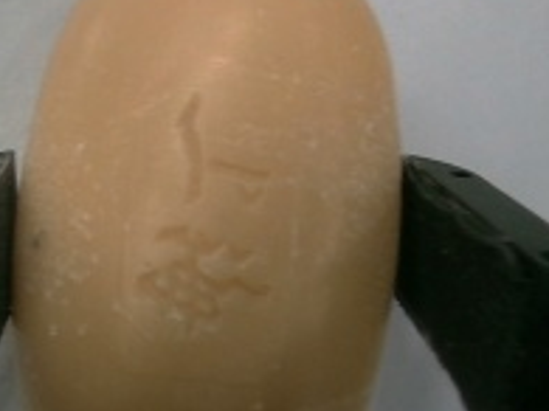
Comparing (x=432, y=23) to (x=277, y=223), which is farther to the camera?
(x=432, y=23)

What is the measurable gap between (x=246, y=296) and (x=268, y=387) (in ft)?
0.04

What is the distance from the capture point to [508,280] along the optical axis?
0.254 ft

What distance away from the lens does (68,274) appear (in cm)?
7.9

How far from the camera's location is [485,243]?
0.268 ft

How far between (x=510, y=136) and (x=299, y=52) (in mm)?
57

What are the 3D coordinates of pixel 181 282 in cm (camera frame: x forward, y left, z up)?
(7.6, 1.2, -1.0)

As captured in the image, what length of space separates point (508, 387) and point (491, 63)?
68 mm

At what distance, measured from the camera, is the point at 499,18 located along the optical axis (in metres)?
0.13

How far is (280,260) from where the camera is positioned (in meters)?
0.08

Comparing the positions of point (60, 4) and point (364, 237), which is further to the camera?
point (60, 4)

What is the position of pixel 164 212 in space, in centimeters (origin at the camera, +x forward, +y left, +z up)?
(7.7, 1.4, -0.1)

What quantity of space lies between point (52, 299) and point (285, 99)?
4.1 centimetres

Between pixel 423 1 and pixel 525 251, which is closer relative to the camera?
pixel 525 251

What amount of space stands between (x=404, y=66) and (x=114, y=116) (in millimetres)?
63

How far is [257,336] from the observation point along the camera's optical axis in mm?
78

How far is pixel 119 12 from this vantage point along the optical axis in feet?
0.28

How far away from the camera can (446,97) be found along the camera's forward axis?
0.12 metres

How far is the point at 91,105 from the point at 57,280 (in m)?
0.03

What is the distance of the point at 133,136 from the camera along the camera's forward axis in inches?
3.14

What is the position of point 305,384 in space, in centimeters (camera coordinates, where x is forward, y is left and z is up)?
(8.2, -0.4, -2.3)
